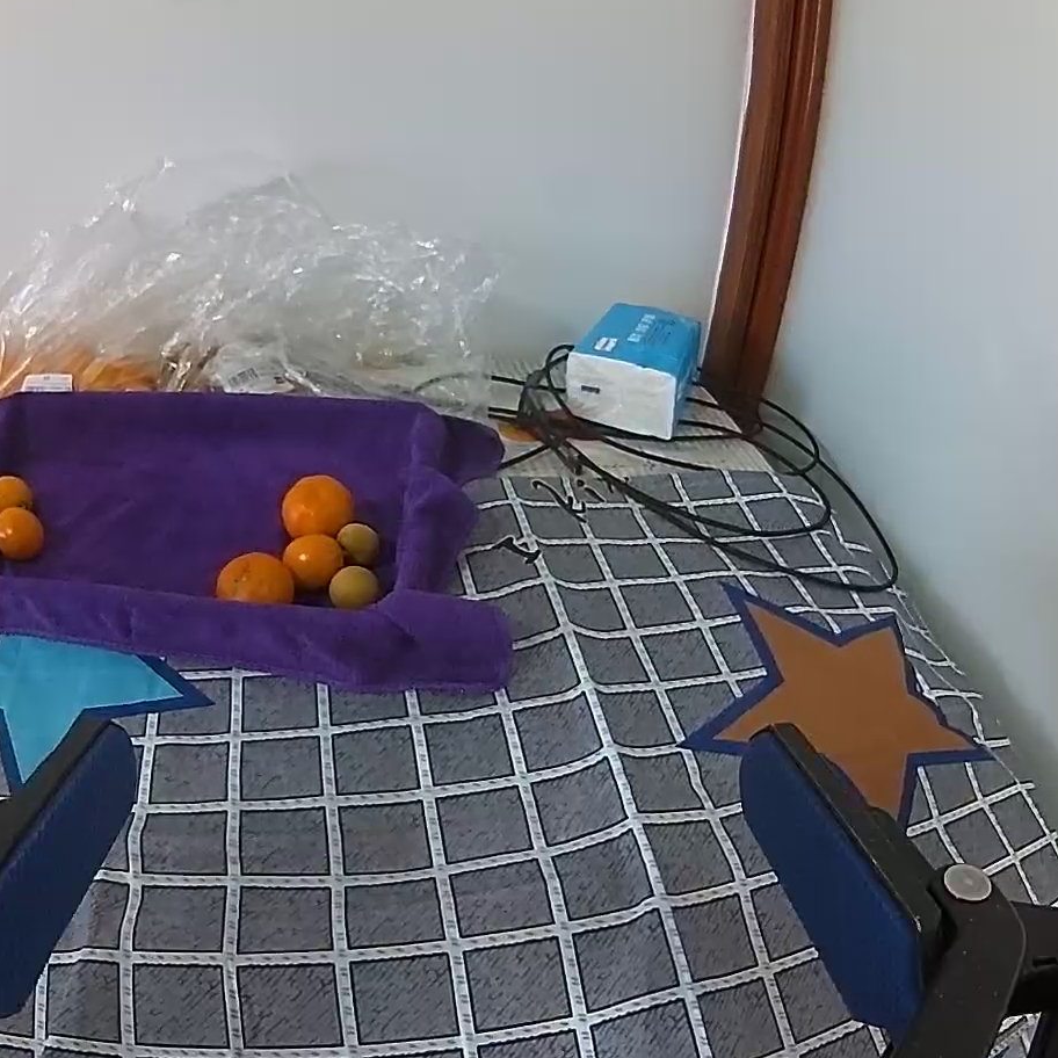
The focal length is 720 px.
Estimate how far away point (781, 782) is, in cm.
9.1
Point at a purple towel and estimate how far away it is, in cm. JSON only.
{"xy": [150, 492], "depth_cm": 45.0}
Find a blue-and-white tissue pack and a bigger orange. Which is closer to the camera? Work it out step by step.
Blue-and-white tissue pack: at (633, 367), depth ≈ 51.7 cm
Bigger orange: at (318, 502), depth ≈ 39.9 cm
Comparison: 39.9 < 51.7
Answer: bigger orange
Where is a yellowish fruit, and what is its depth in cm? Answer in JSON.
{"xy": [350, 587], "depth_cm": 36.6}
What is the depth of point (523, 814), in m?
0.29
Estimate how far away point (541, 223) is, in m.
0.60
